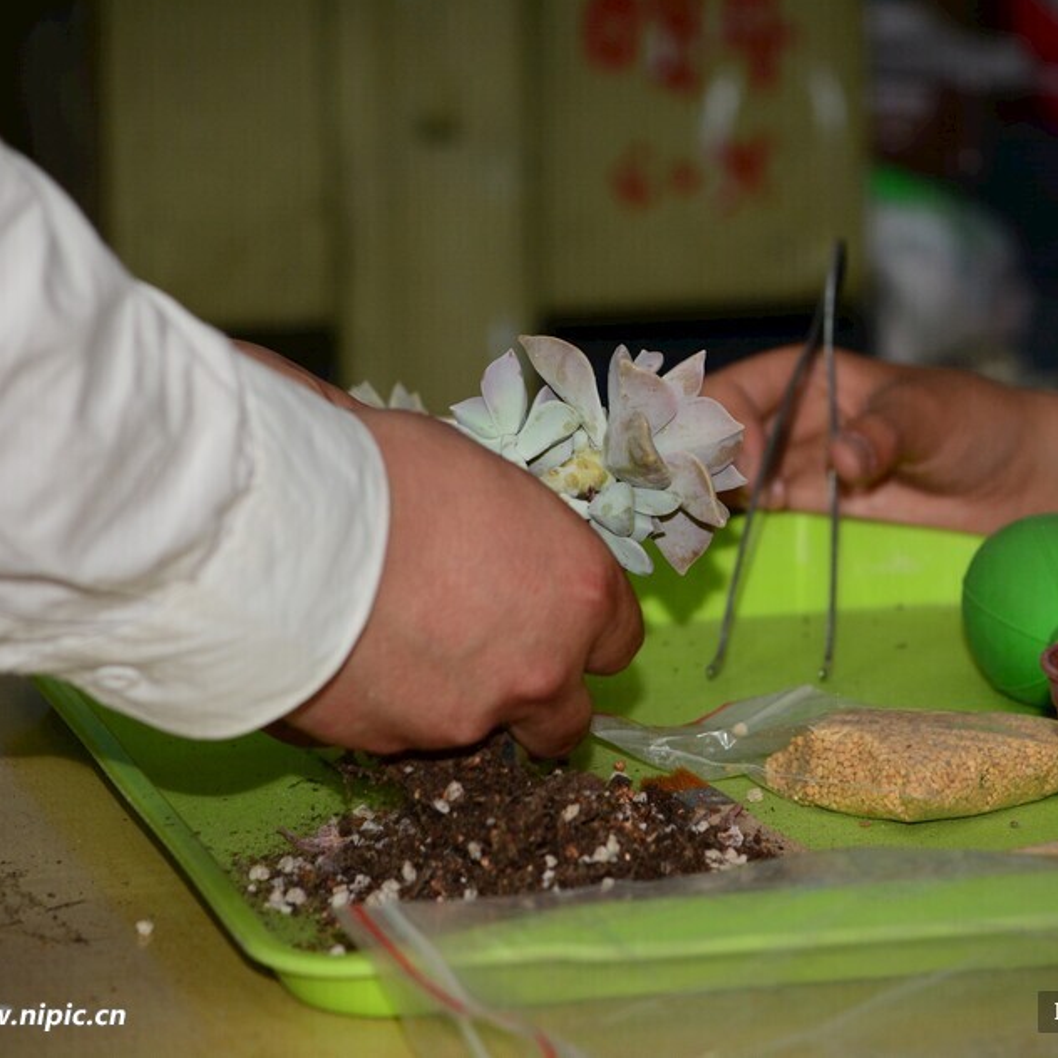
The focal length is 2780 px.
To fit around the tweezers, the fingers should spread 2.6 cm.
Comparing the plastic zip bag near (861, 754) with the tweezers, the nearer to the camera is the plastic zip bag.
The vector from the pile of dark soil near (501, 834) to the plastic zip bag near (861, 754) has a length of 11.8 cm.
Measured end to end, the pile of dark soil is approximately 14.1 cm.
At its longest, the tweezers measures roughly 15.6 cm.
